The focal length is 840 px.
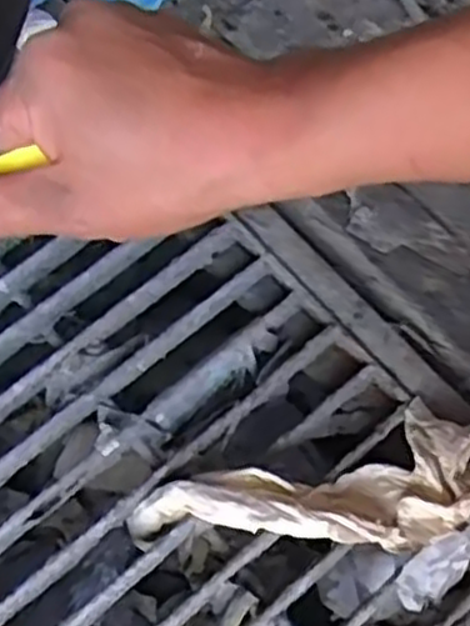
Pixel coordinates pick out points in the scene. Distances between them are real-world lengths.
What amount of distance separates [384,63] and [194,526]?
0.41m

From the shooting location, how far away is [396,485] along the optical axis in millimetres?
608

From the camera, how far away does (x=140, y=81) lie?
31.0 centimetres

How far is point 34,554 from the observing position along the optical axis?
0.95 meters

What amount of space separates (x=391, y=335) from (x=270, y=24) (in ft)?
1.18

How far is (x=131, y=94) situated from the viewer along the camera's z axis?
309mm

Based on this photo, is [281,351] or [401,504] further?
[281,351]

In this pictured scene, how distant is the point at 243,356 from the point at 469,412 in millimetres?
179

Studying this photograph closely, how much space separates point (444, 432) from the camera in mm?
606

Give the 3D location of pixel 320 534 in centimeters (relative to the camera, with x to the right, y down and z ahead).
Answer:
(6.0, 15.4, 59.1)

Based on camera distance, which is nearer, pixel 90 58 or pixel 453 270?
pixel 90 58

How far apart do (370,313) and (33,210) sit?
39.8 centimetres

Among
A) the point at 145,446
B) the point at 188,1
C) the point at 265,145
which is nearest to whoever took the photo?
the point at 265,145

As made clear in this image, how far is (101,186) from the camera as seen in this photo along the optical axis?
1.041 feet

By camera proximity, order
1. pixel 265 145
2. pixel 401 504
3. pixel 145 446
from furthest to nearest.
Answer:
1. pixel 145 446
2. pixel 401 504
3. pixel 265 145

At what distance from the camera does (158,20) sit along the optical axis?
337 mm

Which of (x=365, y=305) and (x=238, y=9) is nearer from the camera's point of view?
(x=365, y=305)

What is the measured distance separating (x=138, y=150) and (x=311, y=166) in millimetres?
65

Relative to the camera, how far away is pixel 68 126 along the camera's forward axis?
12.24 inches

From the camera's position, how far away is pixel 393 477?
0.61 m

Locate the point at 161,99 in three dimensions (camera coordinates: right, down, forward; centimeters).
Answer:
(-2.7, -7.9, 30.9)

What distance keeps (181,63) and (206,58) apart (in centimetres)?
1.2

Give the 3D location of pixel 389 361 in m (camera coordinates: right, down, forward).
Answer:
(0.121, 0.038, 0.657)
